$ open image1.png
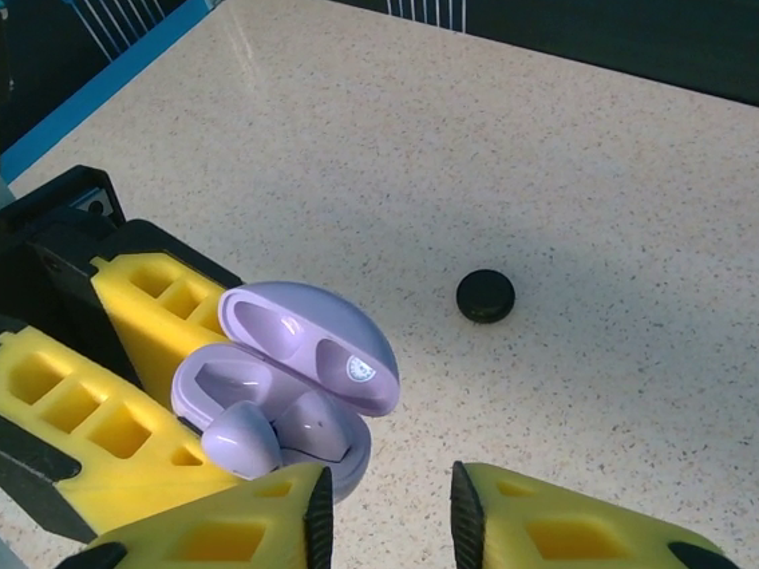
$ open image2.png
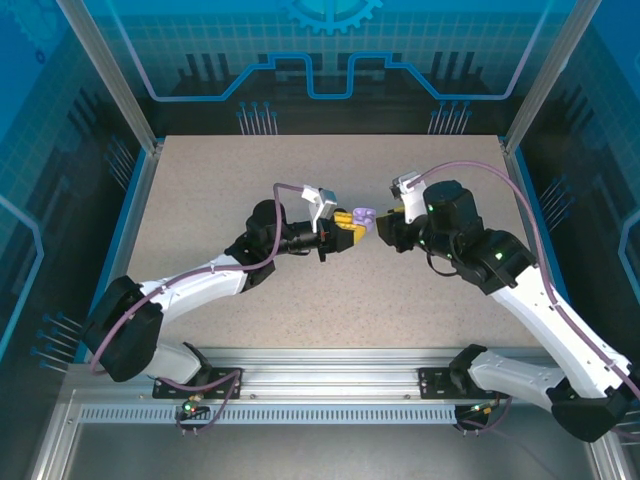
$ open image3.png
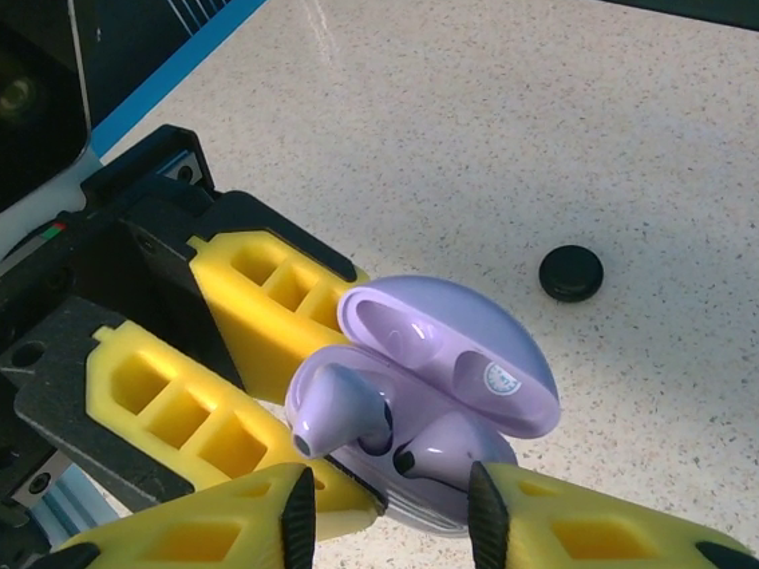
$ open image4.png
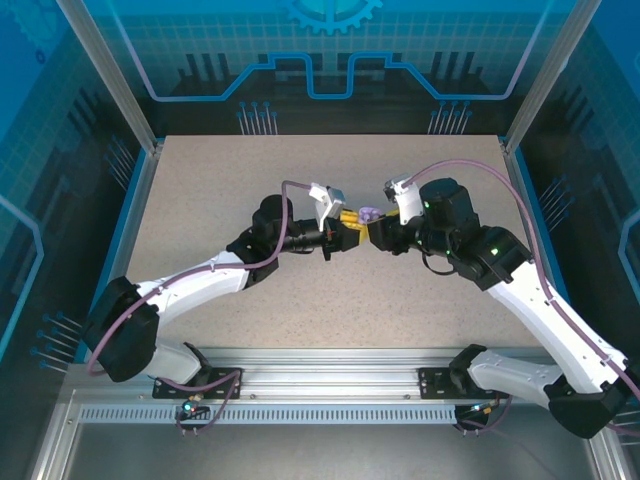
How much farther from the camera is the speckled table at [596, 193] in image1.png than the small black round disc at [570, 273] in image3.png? 0.086 meters
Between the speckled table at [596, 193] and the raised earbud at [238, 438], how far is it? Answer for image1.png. 0.475 meters
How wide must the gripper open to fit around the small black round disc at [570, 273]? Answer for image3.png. 0.049 meters
